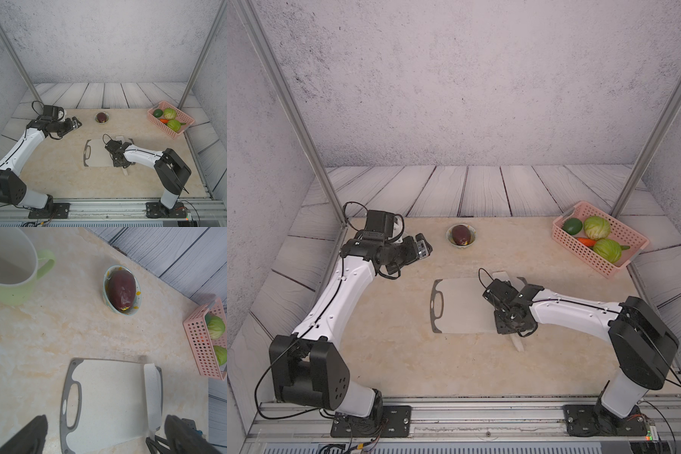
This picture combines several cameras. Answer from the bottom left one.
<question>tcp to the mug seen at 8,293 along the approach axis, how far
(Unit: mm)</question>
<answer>127 millimetres</answer>
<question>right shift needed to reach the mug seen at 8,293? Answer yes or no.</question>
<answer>no</answer>
